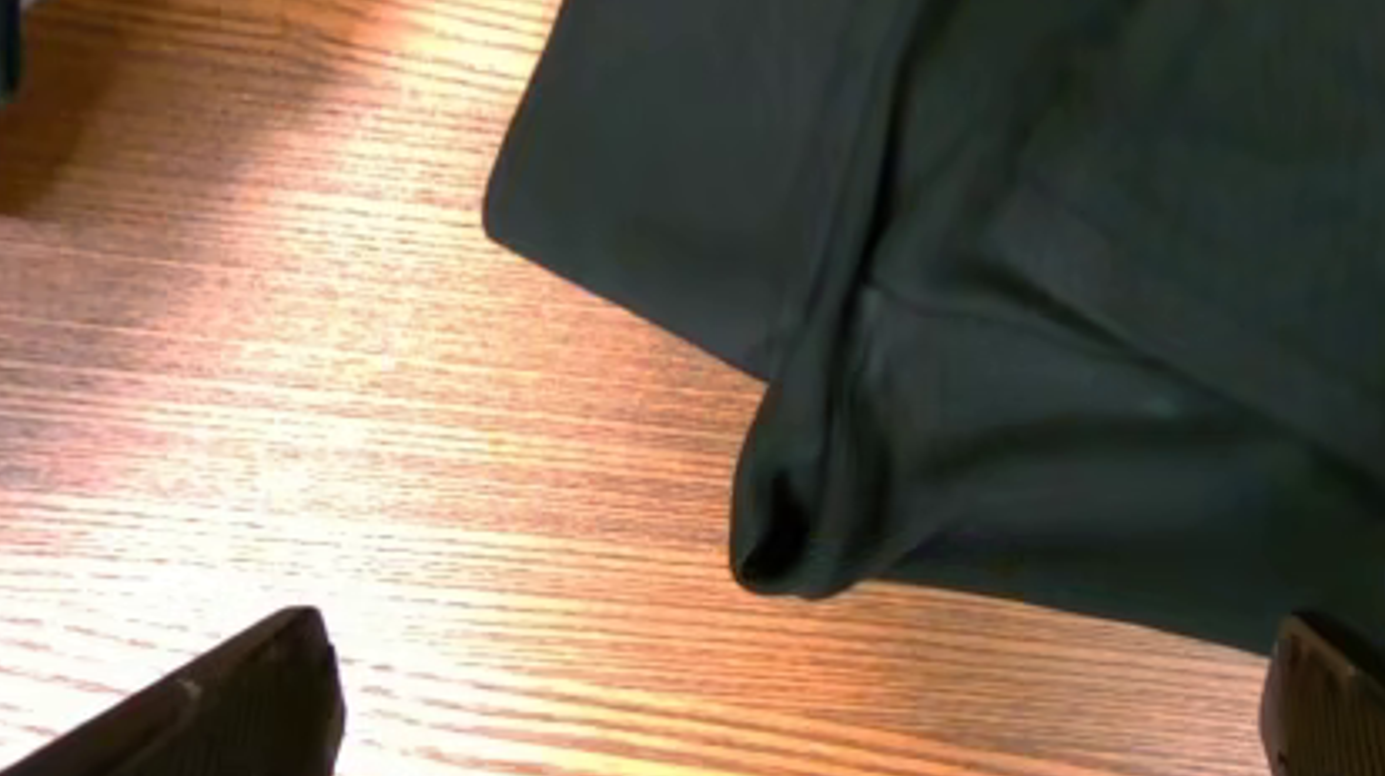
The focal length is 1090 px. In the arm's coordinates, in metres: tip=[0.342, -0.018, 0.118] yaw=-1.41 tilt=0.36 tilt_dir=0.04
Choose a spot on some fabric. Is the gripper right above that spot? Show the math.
Fabric: pixel (1199, 95)
Where the gripper would land: (778, 387)
Gap right in the picture: about 0.086 m
Gap up in the picture: about 0.060 m
Picture right, in the arm's axes = (cos(yaw), sin(yaw)) = (cos(-1.41), sin(-1.41)) = (0.160, -0.987)
Picture up, in the arm's axes = (-sin(yaw), cos(yaw)) = (0.987, 0.160)
Move = gap right * picture right + gap up * picture up = 0.086 * (0.160, -0.987) + 0.060 * (0.987, 0.160) = (0.073, -0.075) m
New position = tip + move = (0.342, -0.018) + (0.073, -0.075) = (0.415, -0.093) m
Distance to move = sqrt(0.073^2 + (-0.075)^2) = 0.105 m
Lined up (within 0.02 m)? 0.105 >= 0.02, so no
